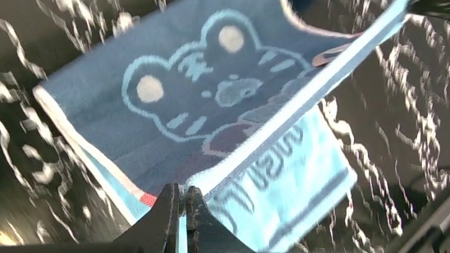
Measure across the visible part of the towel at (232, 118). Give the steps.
Actual span ≈ 28.8 cm
Endpoints: (154, 13), (313, 226)
Span in pixels = √((313 − 154)² + (226 − 13)²) = 266 px
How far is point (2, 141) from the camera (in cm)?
25.5
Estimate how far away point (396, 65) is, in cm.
43.2
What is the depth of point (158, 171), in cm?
23.7
